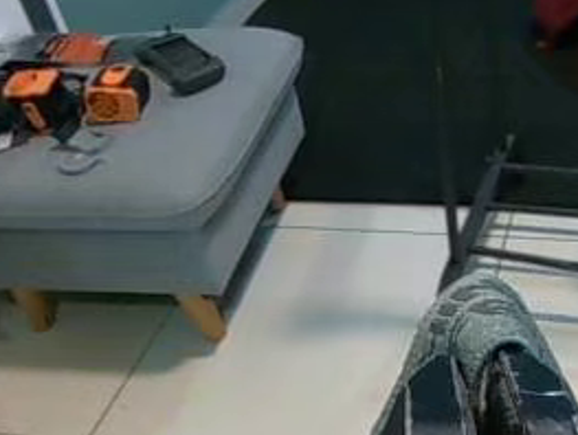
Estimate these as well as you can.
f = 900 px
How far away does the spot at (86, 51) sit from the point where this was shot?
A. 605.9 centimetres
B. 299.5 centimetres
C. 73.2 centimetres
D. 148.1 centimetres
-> D
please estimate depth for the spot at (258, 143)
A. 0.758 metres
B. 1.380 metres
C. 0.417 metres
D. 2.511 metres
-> B
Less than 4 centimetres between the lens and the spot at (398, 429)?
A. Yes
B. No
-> B
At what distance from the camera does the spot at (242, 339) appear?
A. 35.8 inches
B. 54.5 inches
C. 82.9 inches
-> B
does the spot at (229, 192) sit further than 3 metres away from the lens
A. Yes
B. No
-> B
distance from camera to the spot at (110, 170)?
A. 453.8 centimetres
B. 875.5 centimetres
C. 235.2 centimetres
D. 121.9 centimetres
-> D
